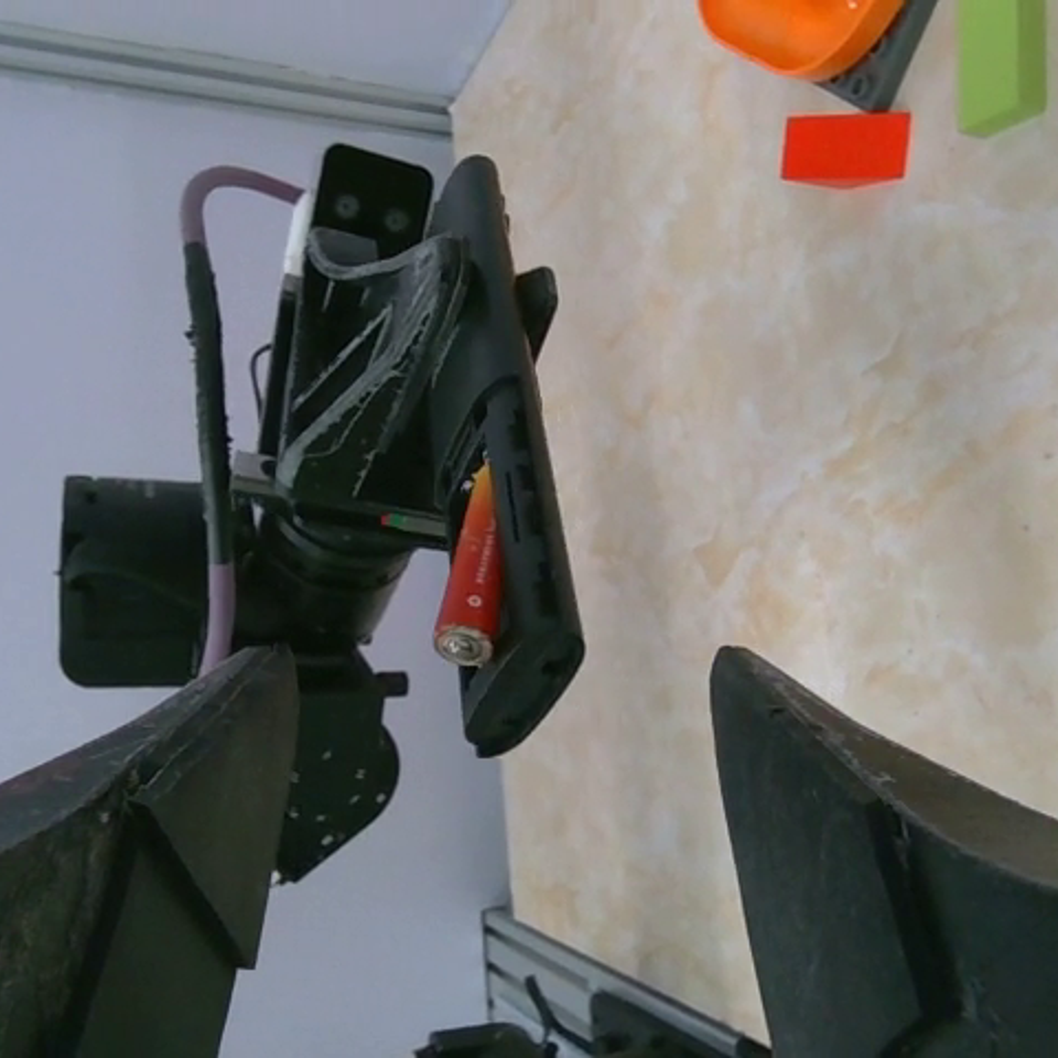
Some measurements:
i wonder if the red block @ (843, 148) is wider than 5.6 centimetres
No
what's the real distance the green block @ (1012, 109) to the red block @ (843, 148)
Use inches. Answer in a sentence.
distance from the green block @ (1012, 109) to the red block @ (843, 148) is roughly 2.9 inches
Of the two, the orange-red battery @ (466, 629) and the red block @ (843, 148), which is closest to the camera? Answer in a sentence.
Out of the orange-red battery @ (466, 629) and the red block @ (843, 148), closest to the camera is the orange-red battery.
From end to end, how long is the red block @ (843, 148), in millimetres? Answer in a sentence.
Based on the photo, the length of the red block @ (843, 148) is estimated at 48 millimetres.
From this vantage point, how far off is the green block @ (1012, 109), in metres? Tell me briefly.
The depth of the green block @ (1012, 109) is 0.319 metres.
